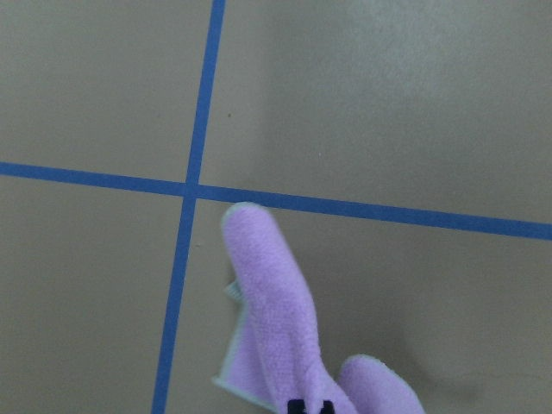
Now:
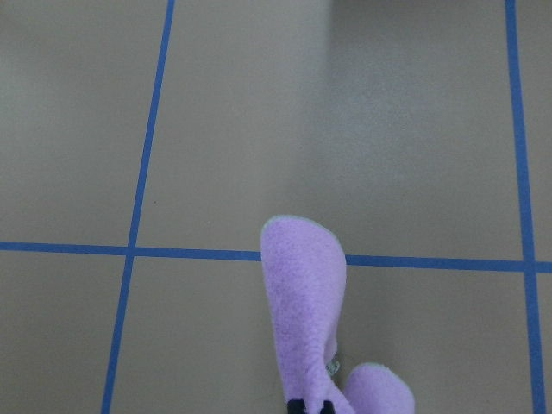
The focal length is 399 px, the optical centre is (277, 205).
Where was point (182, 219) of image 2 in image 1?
[274, 146]
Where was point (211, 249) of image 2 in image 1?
[323, 197]
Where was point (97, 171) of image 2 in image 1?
[134, 60]
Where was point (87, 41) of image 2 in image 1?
out of view
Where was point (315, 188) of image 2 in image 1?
[501, 111]
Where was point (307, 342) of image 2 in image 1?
moved
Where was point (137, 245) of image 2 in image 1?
[201, 182]
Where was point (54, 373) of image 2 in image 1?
[76, 362]
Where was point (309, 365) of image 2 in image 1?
moved
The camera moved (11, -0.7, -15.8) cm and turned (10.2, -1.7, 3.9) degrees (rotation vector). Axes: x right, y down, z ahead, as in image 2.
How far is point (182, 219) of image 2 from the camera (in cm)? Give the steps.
Same point in image 1: (274, 146)
Lens distortion: small
With the camera's turn undone = (274, 146) rotated by (-10.2, 1.7, -3.9) degrees = (284, 217)
Parallax in x = 284 − 182 = 102 px
Pixels from centre = 284 − 277 = 7 px
Depth = (focal length × move right − pixels from centre × move ahead) / parallax = (399 × 11 − 7 × (-15.8)) / 102 = (4389 − (-110.6)) / 102 = 4499.6 / 102 = 44.1 cm
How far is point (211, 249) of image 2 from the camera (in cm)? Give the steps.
Same point in image 1: (323, 197)
Lens distortion: small
With the camera's turn undone = (323, 197) rotated by (-10.2, 1.7, -3.9) degrees = (337, 265)
Parallax in x = 337 − 211 = 126 px
Pixels from centre = 337 − 277 = 60 px
Depth = (focal length × move right − pixels from centre × move ahead) / parallax = (399 × 11 − 60 × (-15.8)) / 126 = (4389 − (-948)) / 126 = 5337 / 126 = 42.4 cm
